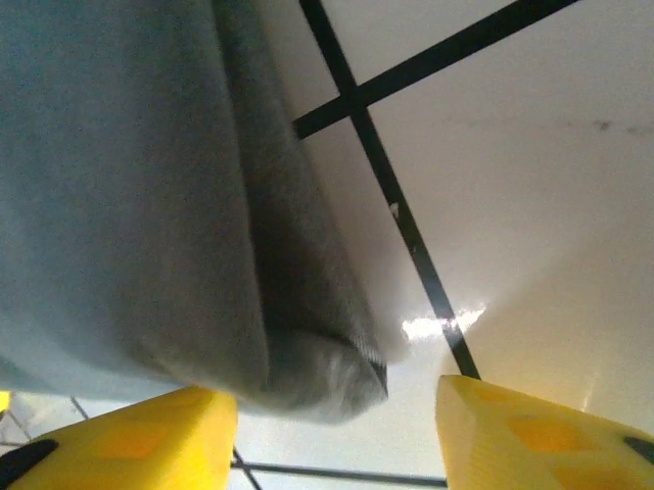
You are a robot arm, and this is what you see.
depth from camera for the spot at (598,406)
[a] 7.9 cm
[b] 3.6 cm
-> a
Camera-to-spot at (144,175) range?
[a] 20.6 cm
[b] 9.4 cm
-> b
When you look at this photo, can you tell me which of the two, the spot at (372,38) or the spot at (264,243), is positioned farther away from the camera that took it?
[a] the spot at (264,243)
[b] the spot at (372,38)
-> a
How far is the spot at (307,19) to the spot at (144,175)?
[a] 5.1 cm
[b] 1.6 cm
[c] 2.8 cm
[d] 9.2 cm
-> a
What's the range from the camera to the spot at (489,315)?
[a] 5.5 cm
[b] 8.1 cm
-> b
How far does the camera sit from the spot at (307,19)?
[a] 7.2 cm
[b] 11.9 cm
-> a
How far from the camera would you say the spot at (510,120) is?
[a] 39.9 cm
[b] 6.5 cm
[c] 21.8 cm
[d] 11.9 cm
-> b
